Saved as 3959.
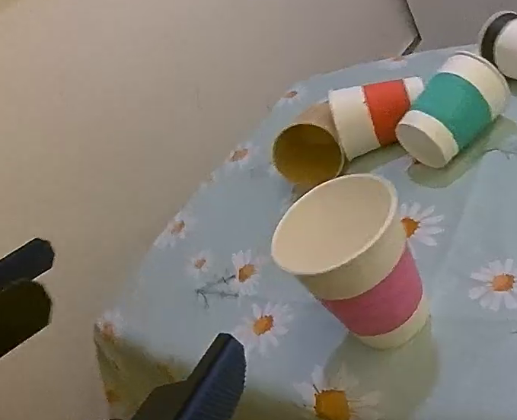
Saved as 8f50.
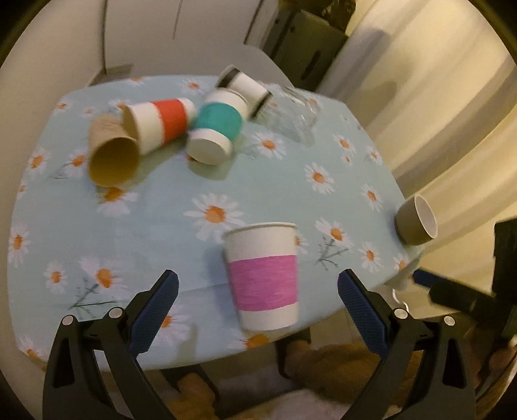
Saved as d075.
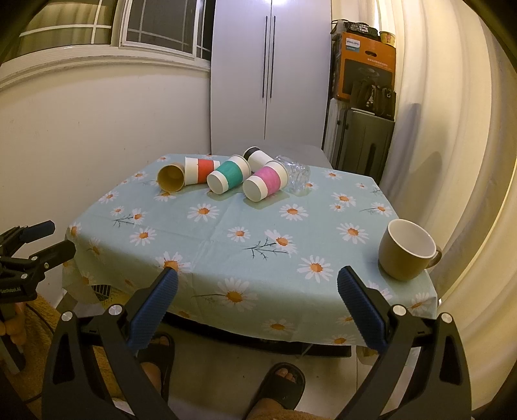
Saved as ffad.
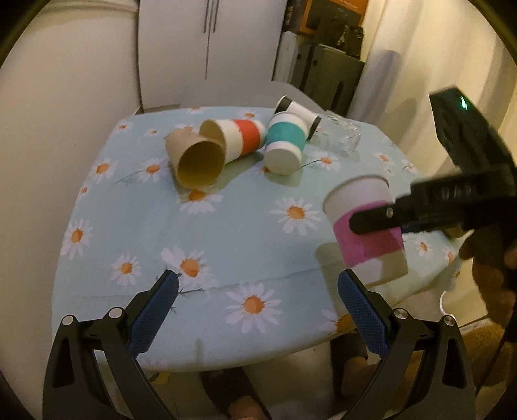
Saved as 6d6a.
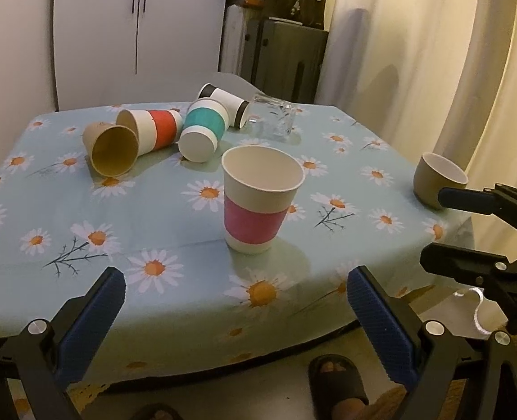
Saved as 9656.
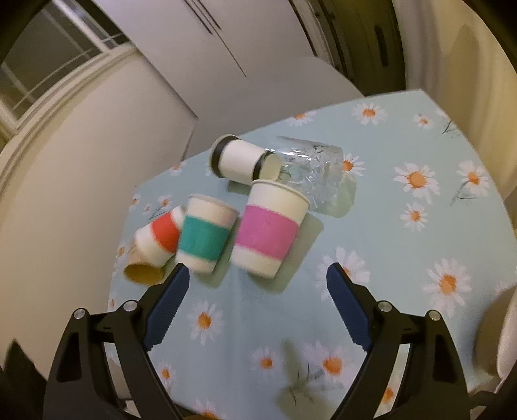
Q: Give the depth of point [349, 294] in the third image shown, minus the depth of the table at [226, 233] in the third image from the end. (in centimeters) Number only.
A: -13.8
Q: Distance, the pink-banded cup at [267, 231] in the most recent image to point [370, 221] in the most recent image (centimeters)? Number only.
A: 12.2
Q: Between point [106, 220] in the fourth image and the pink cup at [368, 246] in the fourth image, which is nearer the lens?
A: pink cup at [368, 246] in the fourth image
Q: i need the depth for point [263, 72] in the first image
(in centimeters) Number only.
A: 112.8
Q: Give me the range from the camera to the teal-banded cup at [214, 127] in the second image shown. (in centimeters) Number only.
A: 21.6
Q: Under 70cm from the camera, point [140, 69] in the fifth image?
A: No.
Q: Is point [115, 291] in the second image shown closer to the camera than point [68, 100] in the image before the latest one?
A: Yes.
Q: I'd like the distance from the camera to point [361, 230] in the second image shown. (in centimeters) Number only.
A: 30.1
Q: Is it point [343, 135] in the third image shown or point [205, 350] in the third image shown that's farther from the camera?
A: point [343, 135] in the third image shown
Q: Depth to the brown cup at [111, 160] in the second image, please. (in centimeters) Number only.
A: 18.8
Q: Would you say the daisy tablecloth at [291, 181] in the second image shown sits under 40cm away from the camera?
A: Yes.
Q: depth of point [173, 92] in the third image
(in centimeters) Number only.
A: 103.7
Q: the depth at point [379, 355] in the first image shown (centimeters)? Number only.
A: 27.3
